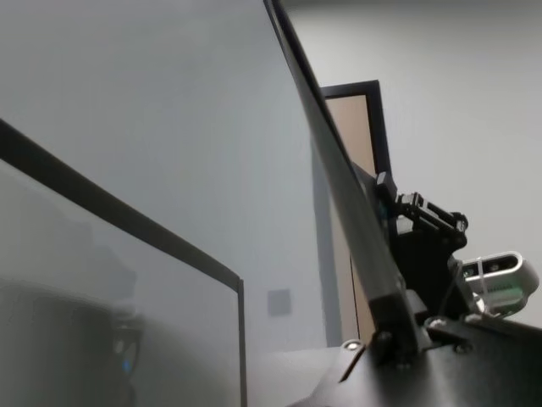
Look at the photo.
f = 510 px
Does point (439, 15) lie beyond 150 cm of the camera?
Yep

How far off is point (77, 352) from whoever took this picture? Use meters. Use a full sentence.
Point (77, 352) is at a depth of 0.230 m.

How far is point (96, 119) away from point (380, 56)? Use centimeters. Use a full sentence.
The estimated distance from point (380, 56) to point (96, 119) is 198.8 cm.

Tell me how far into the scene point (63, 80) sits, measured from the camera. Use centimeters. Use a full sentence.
In this image, the depth of point (63, 80) is roughly 24.7 cm.

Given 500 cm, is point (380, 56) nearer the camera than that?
Yep

